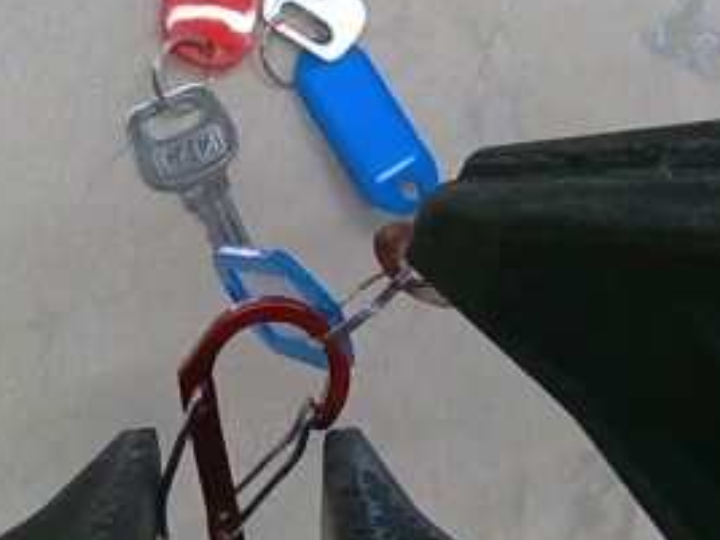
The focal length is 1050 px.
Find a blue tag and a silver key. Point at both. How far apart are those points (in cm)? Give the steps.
Blue tag: at (347, 95), depth: about 25.1 cm
Silver key: at (181, 135), depth: about 23.7 cm
Offset across the image: about 4.0 cm
Depth offset = 25.1 - 23.7 = 1.4 cm
Straight-line distance = sqrt(offset across the image^2 + depth offset^2) = sqrt(4.0^2 + 1.4^2) = 4.2 cm
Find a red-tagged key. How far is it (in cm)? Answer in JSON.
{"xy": [210, 12], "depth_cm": 24.0}
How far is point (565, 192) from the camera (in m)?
0.107
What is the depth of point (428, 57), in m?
0.270
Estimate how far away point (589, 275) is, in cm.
10.6
